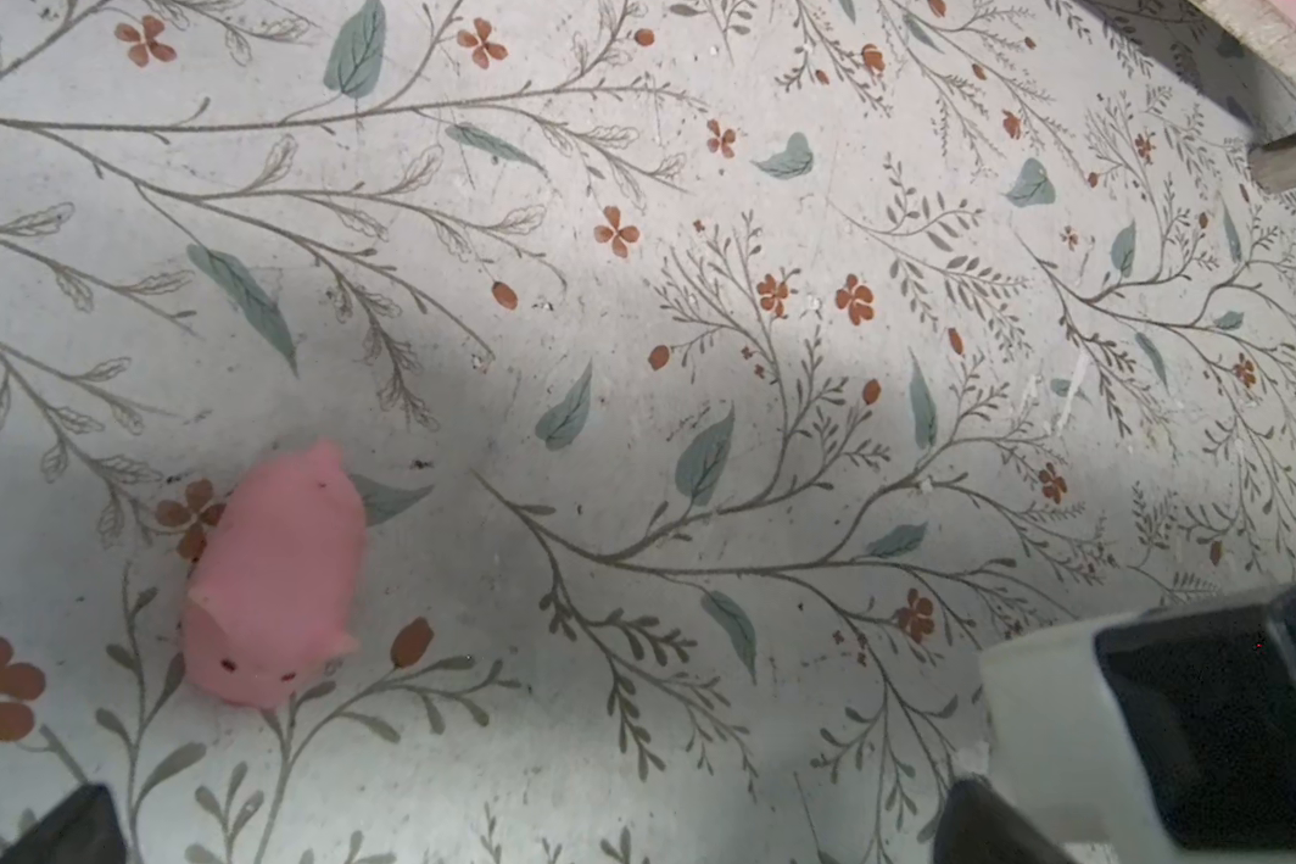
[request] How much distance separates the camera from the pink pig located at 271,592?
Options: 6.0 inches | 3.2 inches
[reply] 6.0 inches
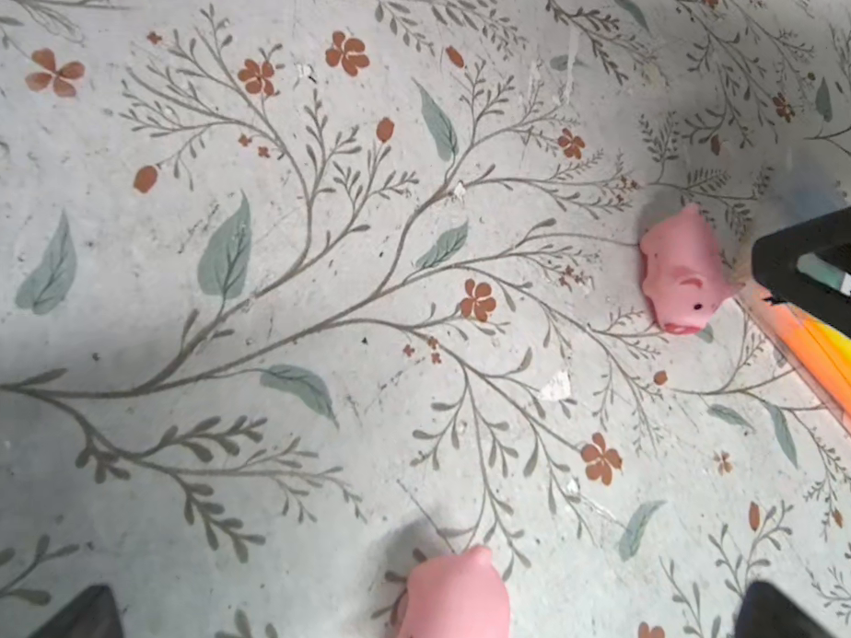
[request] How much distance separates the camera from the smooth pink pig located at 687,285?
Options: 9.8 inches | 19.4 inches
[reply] 9.8 inches
